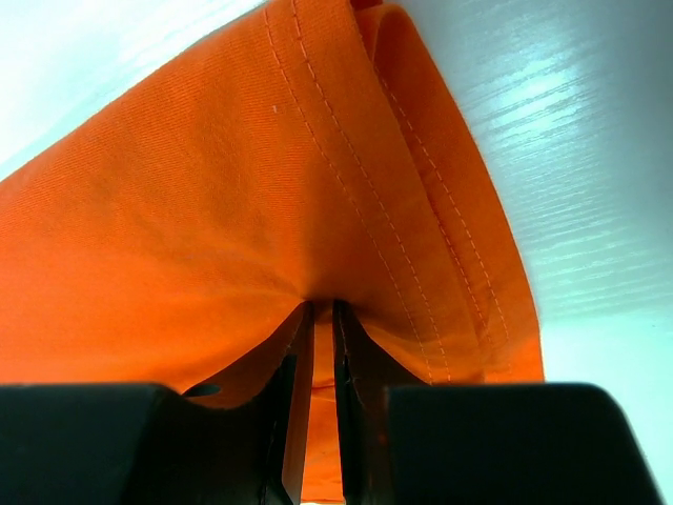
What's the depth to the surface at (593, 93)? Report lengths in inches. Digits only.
3.8
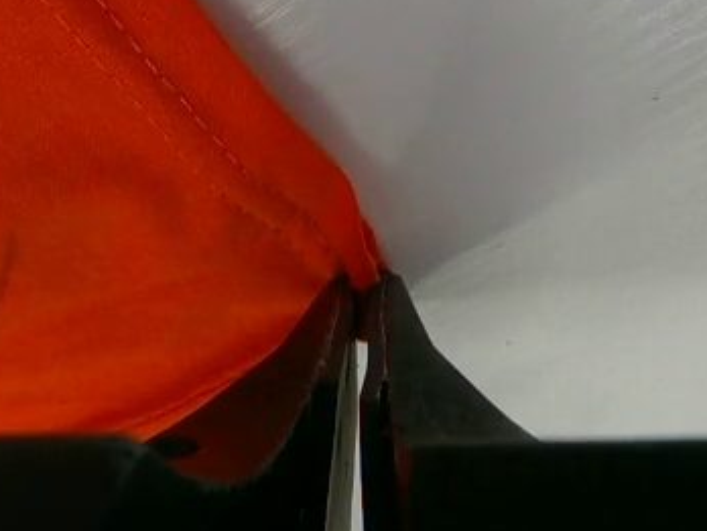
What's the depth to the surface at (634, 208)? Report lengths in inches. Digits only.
5.5
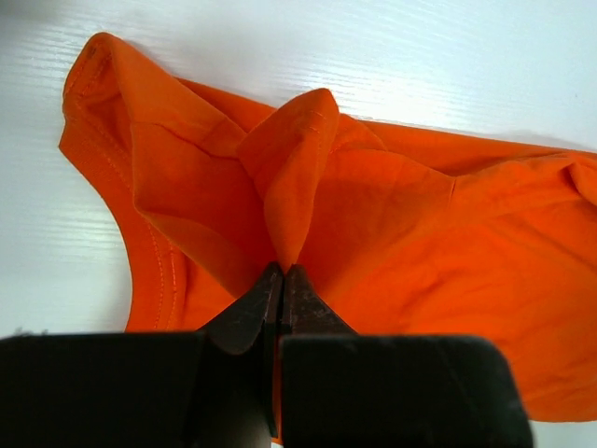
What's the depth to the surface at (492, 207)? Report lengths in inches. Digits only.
11.3
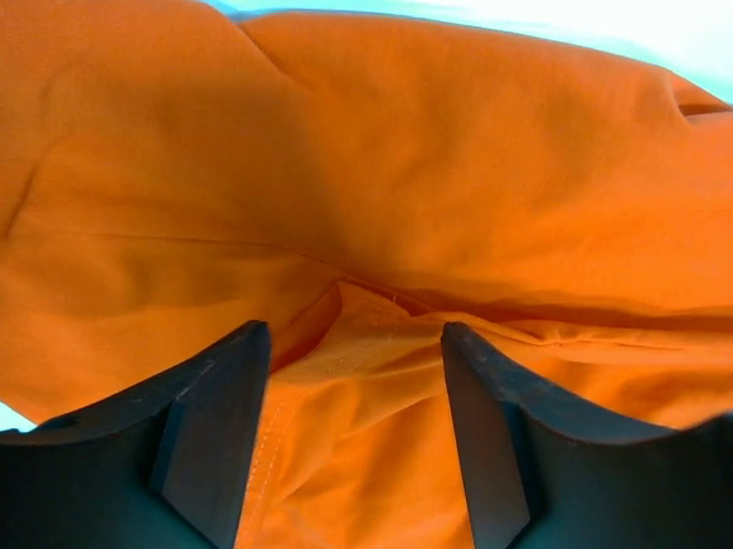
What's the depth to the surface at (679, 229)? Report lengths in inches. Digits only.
7.1
